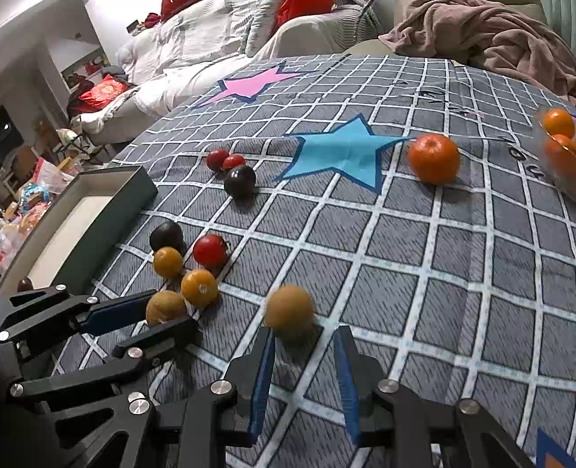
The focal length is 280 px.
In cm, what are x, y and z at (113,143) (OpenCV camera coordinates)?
(-174.6, -95.3, 224.2)

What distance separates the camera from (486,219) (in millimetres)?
147

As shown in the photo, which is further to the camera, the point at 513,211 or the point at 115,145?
the point at 115,145

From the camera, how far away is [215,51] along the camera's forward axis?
1477mm

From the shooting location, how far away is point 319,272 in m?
0.155

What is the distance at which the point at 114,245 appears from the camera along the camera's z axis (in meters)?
0.230

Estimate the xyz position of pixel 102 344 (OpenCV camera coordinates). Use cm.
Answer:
(-14.0, 7.6, 15.8)

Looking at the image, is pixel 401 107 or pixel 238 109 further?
pixel 238 109

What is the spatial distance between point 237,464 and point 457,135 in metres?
0.301

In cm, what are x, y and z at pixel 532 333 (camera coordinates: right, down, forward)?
(12.8, 4.8, 9.4)

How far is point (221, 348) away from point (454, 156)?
192 mm

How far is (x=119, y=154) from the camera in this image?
393mm

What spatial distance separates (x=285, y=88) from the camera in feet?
1.281

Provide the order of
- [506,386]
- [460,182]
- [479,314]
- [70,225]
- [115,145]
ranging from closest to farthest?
[506,386] < [479,314] < [460,182] < [70,225] < [115,145]

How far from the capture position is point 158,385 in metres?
0.129

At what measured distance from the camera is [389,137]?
217 millimetres

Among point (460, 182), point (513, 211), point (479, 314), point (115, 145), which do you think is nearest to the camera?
point (479, 314)

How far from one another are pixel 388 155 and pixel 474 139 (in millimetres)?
94

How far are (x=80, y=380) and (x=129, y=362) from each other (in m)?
0.026

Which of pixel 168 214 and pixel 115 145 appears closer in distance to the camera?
pixel 168 214

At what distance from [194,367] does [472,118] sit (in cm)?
33.7

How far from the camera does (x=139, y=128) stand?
1.655 m

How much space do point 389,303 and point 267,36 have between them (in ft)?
4.075
